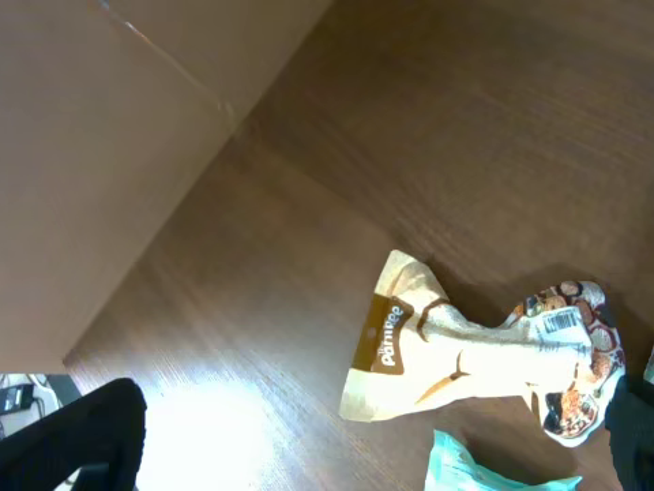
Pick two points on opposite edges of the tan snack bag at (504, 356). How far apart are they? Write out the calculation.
True span: about 20.7 cm
Opposite edges: (361, 333), (620, 375)
Span in the image = sqrt((620 - 361)^2 + (375 - 333)^2) = 262 px
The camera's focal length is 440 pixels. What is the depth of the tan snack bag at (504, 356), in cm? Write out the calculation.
Depth = focal length * true span / span in the image = 440 * 20.7 / 262 = 34.8 cm
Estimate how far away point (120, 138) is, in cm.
47.6
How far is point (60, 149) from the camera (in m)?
0.44
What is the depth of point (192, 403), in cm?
48.0
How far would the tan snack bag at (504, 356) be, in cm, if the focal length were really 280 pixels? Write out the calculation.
Depth = focal length * true span / span in the image = 280 * 20.7 / 262 = 22.1 cm
